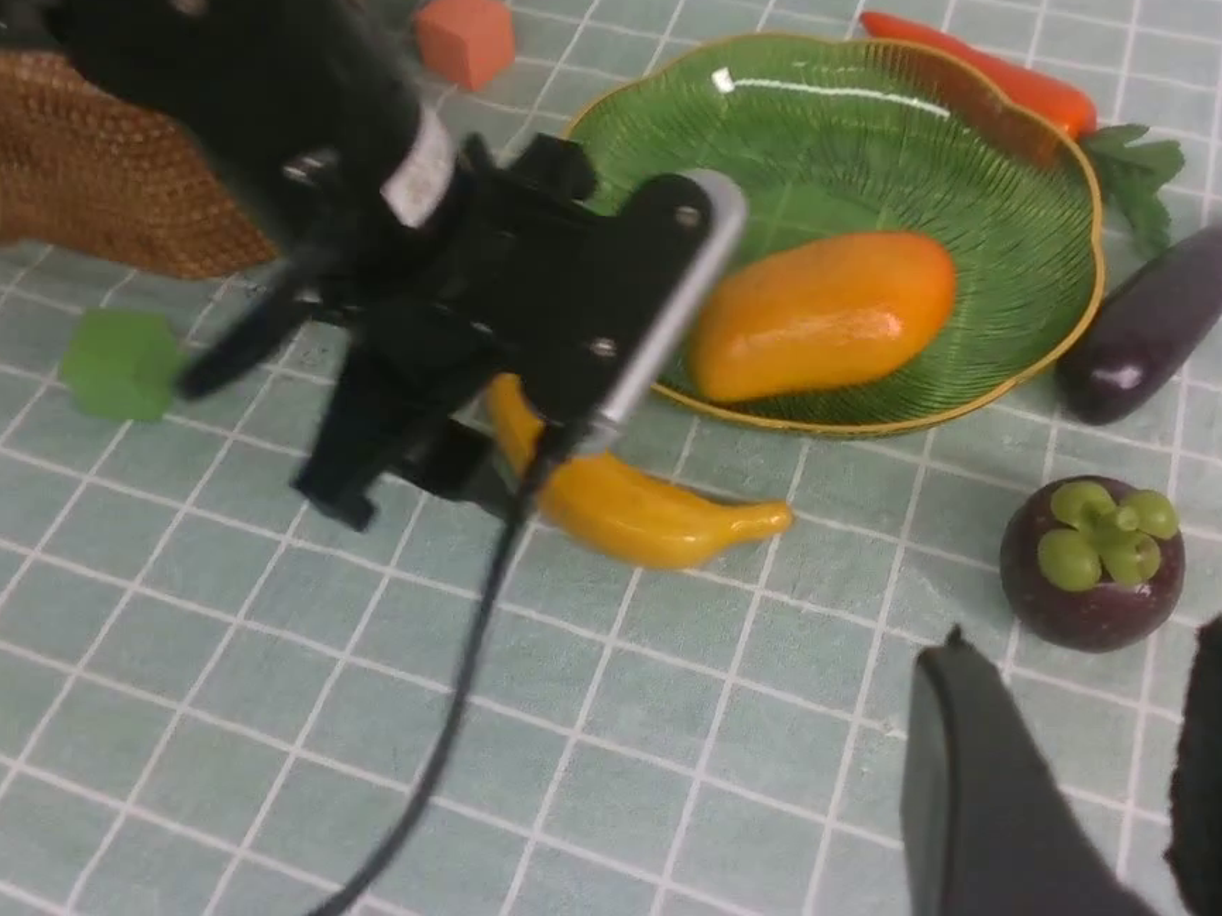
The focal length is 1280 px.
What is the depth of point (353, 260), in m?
0.345
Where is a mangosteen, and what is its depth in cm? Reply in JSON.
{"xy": [1090, 546], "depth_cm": 44.9}
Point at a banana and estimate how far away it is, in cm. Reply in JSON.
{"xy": [625, 511], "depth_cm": 49.6}
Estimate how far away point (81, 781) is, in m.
0.475
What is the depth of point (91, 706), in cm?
49.3
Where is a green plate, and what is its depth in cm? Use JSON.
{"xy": [871, 141], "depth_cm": 64.3}
